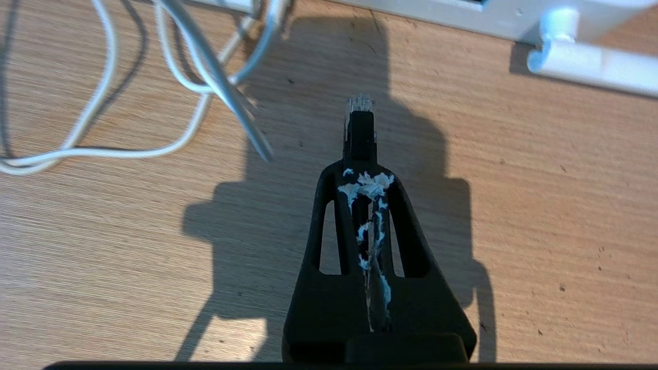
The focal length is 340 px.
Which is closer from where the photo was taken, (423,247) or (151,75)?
(423,247)

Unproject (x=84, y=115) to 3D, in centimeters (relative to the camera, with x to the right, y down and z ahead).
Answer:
(-10.5, -3.2, 14.0)

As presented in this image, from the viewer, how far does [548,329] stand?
0.151m

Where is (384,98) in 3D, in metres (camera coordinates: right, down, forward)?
(0.024, -0.042, 0.154)

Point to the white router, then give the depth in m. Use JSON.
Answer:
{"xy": [462, 15], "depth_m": 0.149}

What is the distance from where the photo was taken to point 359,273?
0.281 ft

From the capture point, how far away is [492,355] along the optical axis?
14.8cm

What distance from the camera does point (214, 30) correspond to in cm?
15.1

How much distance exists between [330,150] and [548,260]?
0.369 ft

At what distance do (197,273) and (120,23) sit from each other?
0.384ft

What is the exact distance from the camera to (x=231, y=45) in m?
0.148

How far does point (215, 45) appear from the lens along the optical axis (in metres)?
0.151

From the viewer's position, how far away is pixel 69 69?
146 millimetres

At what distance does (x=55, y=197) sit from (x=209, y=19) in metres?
0.103

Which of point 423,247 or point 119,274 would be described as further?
point 119,274

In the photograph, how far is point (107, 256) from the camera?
14.0 centimetres

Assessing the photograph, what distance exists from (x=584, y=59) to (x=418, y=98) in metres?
0.066
